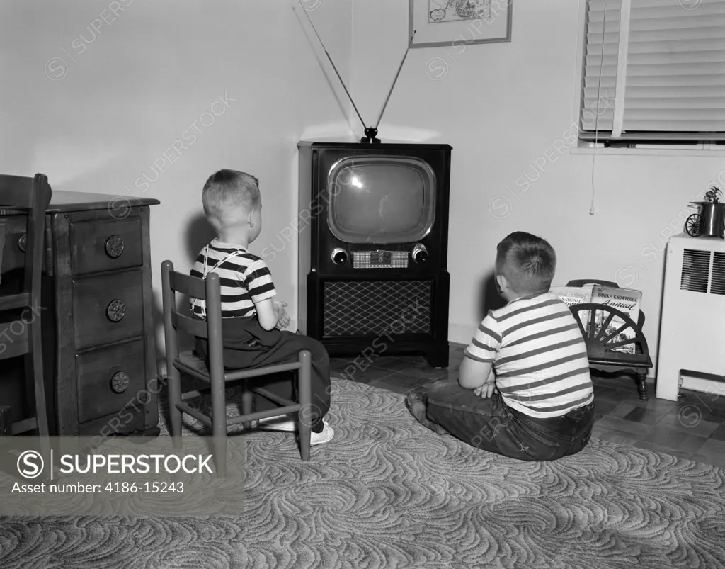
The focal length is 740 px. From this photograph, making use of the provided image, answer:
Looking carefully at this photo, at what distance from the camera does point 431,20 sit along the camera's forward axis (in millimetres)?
3197

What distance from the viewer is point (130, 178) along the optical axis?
253 centimetres

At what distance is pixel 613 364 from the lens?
2.66 m

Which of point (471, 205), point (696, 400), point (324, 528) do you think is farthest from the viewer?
point (471, 205)

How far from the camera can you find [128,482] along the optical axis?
6.11ft

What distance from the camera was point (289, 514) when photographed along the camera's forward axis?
67.5 inches

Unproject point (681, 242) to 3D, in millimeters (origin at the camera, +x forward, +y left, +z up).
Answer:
(2564, -1109, 145)

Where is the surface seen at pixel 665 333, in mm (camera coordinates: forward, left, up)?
(2611, -1075, -173)

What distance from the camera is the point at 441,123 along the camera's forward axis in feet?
10.6

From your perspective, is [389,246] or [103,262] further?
[389,246]

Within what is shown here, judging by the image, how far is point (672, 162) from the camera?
2.75 m

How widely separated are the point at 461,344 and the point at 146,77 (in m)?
1.74

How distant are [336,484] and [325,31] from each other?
6.99 feet

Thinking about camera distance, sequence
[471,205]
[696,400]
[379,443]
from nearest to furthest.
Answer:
[379,443], [696,400], [471,205]

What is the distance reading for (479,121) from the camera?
3145 millimetres

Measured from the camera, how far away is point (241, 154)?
9.67 ft

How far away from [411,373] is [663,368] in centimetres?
92

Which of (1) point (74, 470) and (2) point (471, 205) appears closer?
(1) point (74, 470)

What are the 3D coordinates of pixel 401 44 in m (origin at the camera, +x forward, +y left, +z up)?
(3.30, -0.18, 1.07)

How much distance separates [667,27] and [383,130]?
49.4 inches

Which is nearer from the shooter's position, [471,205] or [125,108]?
[125,108]

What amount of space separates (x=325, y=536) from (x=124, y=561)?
420 millimetres

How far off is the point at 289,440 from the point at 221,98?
4.54 ft
